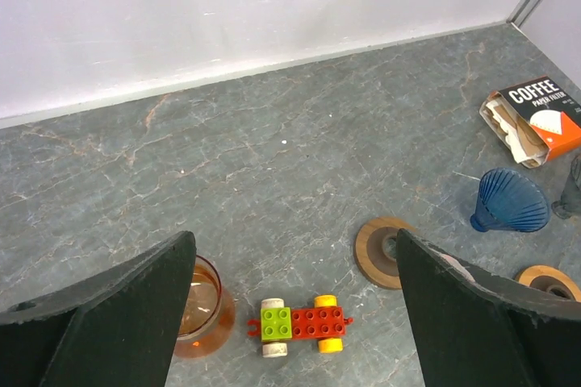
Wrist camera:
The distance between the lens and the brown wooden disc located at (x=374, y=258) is 0.455 metres.
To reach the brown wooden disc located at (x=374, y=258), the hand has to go right.
